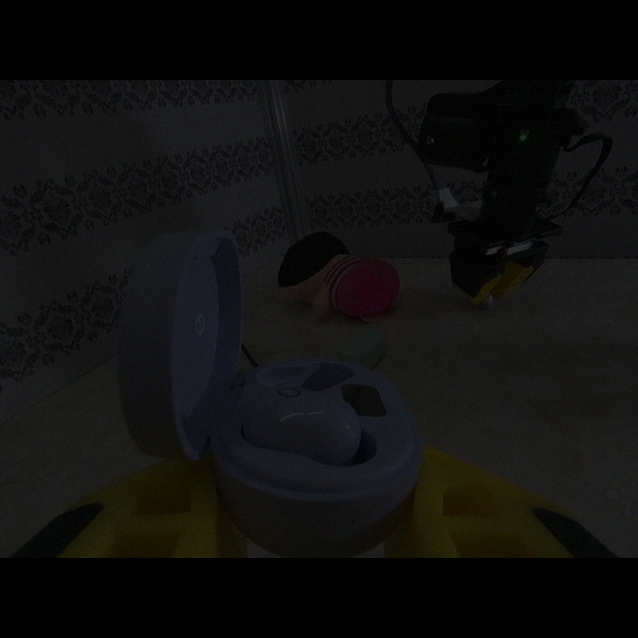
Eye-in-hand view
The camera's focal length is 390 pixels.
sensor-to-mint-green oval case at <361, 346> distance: 402 millimetres
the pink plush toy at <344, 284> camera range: 487 millimetres
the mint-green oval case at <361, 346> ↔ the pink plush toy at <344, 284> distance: 111 millimetres
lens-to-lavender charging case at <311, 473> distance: 60 millimetres
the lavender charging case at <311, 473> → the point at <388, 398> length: 31 millimetres
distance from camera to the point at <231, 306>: 108 millimetres
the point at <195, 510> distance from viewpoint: 62 millimetres
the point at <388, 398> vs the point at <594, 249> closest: the point at <388, 398>
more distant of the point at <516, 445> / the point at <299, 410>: the point at <516, 445>
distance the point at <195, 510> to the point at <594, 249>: 735 millimetres
